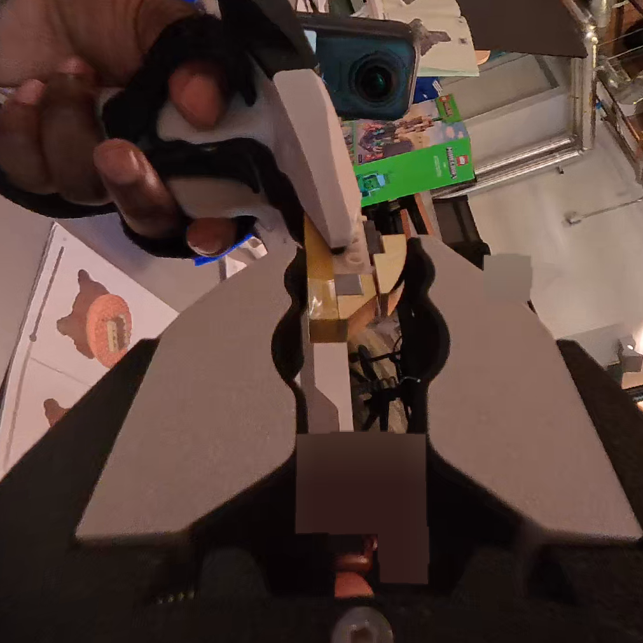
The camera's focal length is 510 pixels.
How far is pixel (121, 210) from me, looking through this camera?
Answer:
0.164 m
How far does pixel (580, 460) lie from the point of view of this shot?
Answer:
0.070 m
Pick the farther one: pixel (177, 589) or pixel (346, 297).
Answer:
Pixel (346, 297)
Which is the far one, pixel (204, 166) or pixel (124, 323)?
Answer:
Pixel (124, 323)
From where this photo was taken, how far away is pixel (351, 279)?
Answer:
0.123 m
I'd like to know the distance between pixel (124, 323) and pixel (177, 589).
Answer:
0.356 m
